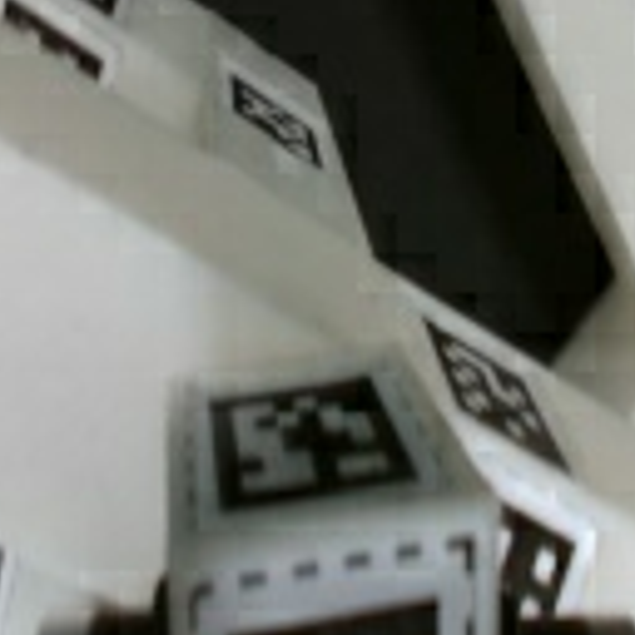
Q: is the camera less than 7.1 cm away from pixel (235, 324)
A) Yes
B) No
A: B) No
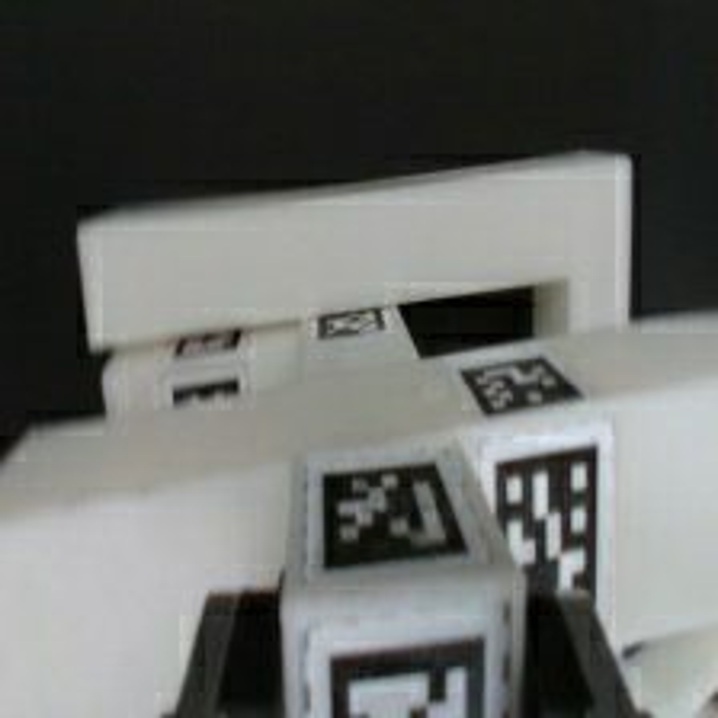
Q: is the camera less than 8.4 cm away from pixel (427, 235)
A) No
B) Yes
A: A) No
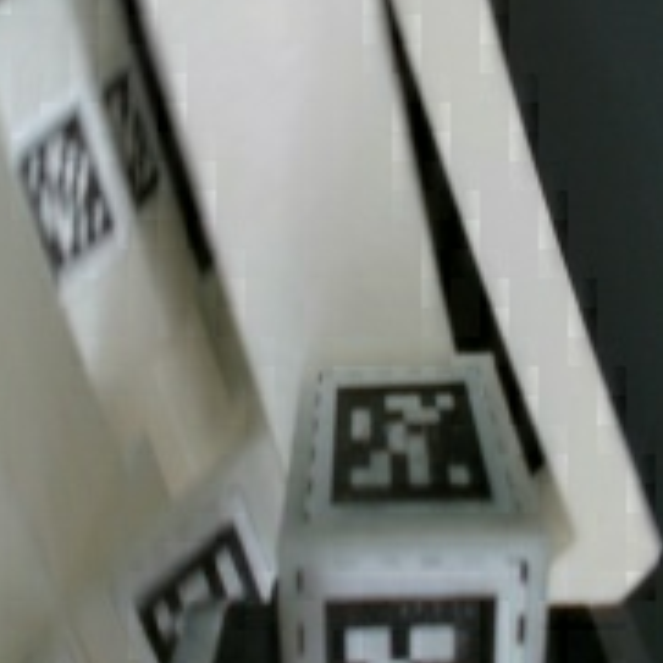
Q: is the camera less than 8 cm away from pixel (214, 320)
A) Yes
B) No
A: B) No
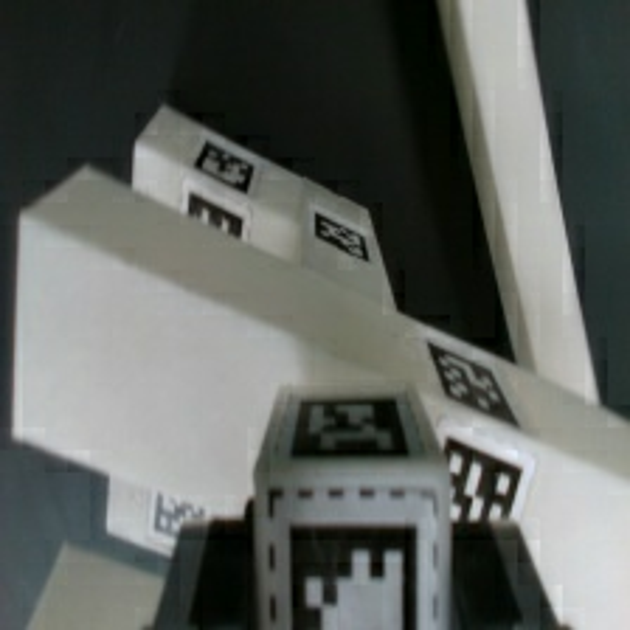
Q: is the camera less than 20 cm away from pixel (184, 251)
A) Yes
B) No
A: A) Yes
